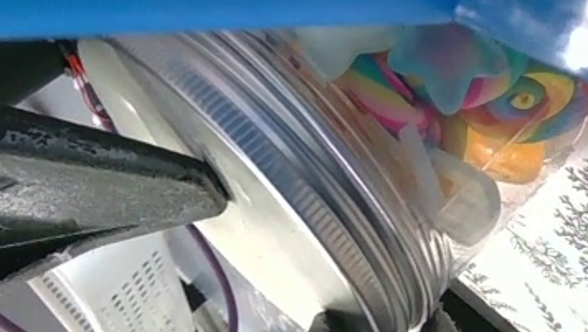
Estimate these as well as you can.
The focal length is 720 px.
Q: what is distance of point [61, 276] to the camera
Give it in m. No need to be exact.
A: 0.60
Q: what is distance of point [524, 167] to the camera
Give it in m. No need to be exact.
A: 0.13
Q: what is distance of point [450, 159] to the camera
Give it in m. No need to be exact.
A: 0.12
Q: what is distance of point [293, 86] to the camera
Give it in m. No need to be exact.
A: 0.11
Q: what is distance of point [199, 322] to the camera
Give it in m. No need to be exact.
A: 0.86
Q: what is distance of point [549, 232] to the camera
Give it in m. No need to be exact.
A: 0.18
